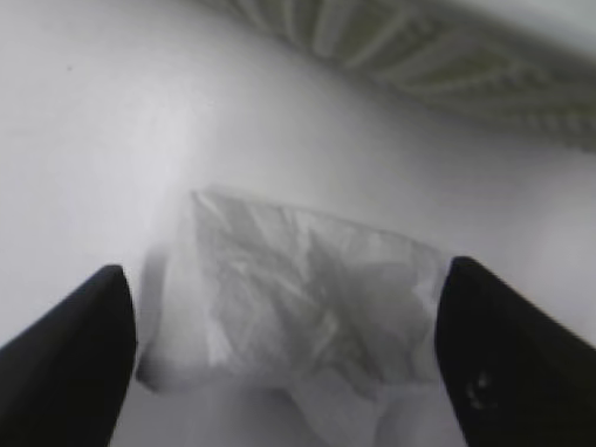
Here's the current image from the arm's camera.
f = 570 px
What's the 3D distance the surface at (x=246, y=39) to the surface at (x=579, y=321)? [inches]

~4.1 in

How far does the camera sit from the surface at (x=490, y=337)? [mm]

I'd estimate 97 mm.

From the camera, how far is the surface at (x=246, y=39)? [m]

It's about 0.134 m away.

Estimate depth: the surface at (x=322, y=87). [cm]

Approximately 13.4 cm.

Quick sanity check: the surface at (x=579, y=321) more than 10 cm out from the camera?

yes

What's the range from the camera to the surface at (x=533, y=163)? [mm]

That's 134 mm.

